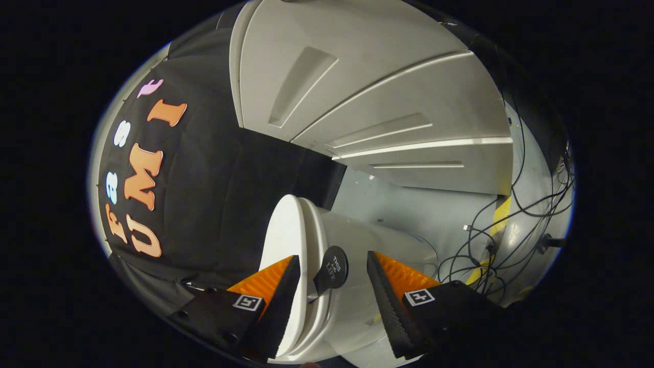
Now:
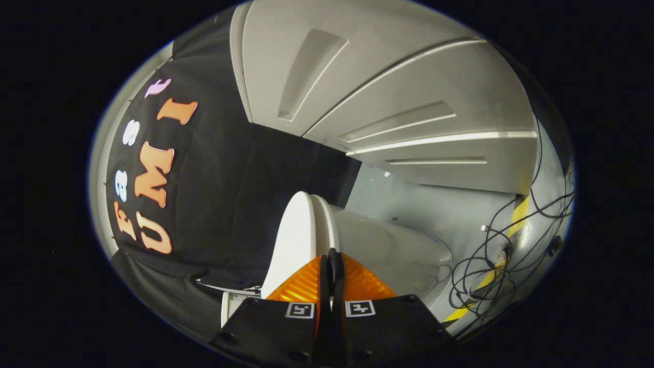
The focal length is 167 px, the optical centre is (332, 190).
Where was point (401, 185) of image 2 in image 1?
[386, 188]
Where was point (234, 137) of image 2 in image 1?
[222, 140]
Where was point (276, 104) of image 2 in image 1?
[268, 111]
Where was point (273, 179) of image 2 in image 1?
[260, 182]
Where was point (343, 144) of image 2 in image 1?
[329, 149]
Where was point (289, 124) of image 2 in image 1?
[278, 130]
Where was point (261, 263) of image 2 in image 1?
[250, 267]
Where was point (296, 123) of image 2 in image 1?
[285, 129]
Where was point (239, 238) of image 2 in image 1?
[227, 241]
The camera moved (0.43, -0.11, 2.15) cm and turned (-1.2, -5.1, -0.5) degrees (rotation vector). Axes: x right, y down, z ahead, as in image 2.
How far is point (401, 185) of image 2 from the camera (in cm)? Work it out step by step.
Same point in image 1: (386, 188)
Lens distortion: small
With the camera's turn undone = (386, 188) rotated by (1.2, 5.1, 0.5) degrees = (403, 185)
Disparity in x = 403 - 401 = 2 px, too small to triangulate
Depth by eye: about 65.9 cm
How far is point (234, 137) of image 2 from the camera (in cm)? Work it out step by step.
Same point in image 1: (222, 140)
Lens distortion: too large to triangulate
Depth by eye: about 79.4 cm
